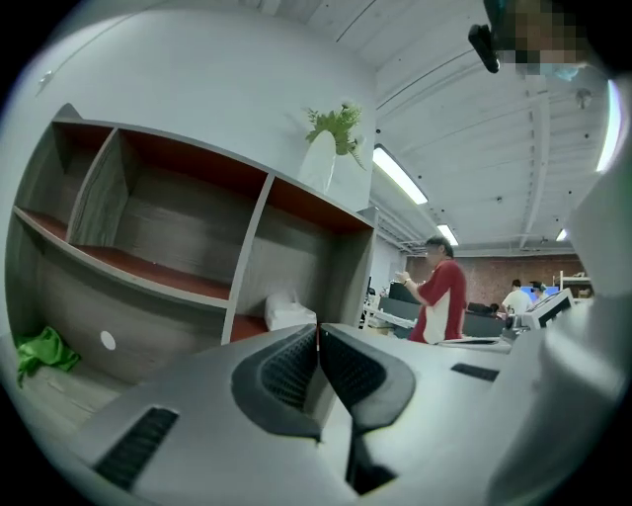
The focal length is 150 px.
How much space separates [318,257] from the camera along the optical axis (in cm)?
40.4

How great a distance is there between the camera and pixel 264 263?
0.33 metres

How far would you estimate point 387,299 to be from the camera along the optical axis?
7.429ft

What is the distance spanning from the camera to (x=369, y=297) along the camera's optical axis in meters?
2.71

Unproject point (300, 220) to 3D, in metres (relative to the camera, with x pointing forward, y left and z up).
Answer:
(0.377, 0.041, 0.085)

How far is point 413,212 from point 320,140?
3.30 metres

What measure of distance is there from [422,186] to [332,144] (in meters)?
2.60

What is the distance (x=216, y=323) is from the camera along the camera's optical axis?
0.28 metres

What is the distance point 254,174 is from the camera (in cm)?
21.8

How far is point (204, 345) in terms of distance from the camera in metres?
0.26

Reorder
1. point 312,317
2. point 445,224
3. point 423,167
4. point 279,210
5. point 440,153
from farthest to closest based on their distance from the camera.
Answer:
point 445,224 → point 423,167 → point 440,153 → point 279,210 → point 312,317

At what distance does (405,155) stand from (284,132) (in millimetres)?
2047

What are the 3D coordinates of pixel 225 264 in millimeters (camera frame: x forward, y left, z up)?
(289, 195, -23)

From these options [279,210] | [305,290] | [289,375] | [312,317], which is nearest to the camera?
[289,375]

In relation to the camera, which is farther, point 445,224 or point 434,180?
point 445,224

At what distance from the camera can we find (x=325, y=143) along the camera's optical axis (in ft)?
0.99

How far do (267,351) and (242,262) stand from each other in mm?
157

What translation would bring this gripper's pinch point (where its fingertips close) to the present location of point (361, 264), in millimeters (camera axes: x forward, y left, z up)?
(227, -98, 28)

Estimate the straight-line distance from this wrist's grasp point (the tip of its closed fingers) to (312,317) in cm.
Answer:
18.9

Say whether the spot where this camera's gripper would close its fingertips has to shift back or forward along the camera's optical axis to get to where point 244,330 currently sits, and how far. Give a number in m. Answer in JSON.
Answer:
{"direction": "forward", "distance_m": 0.123}

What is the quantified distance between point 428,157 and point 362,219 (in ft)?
7.15

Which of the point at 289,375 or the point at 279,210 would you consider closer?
the point at 289,375

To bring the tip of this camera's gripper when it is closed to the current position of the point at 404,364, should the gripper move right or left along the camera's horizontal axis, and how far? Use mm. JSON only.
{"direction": "right", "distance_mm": 27}

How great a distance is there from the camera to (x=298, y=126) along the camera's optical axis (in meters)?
0.38

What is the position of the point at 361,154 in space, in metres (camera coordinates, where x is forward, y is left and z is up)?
(0.511, -0.179, 0.392)

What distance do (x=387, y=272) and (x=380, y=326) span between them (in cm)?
232.4

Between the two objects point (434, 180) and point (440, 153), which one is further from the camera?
point (434, 180)
